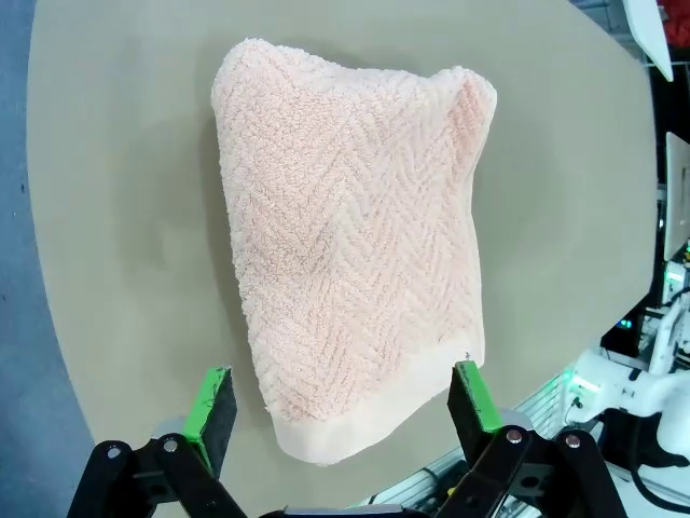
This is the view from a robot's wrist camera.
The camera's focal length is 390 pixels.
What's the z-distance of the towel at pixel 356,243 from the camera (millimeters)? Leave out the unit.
224

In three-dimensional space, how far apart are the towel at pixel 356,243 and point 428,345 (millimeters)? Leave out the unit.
105

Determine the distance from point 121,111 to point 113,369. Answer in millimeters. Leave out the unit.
161

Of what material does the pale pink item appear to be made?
Soft, fluffy fabric

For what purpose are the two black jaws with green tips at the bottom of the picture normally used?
Gripping and holding objects

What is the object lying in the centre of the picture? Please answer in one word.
Towel

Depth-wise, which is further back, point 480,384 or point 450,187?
point 450,187

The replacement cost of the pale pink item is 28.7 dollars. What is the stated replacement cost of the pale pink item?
The stated replacement cost is 28.7 dollars.

